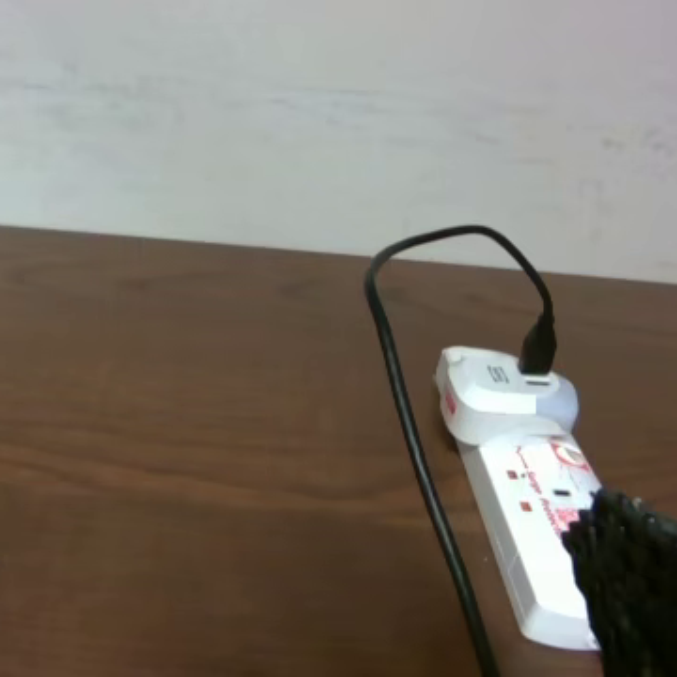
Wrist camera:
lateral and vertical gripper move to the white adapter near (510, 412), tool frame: 0.134 metres right, then 0.104 metres down
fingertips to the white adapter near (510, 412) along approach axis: 0.212 metres
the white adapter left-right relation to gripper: Right
